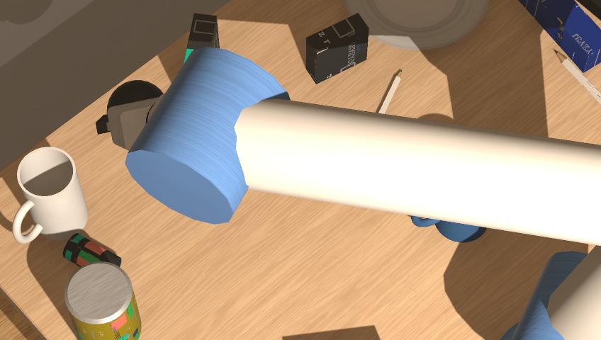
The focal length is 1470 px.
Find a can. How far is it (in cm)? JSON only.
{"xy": [103, 303], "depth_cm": 159.2}
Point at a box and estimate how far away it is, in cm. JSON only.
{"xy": [336, 48], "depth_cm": 180.1}
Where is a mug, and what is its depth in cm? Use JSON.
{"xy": [55, 209], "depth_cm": 167.7}
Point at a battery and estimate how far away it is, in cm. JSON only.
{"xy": [87, 252], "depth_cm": 170.5}
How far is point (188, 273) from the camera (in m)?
1.729
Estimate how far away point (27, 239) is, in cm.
170.6
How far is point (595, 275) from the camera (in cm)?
134.5
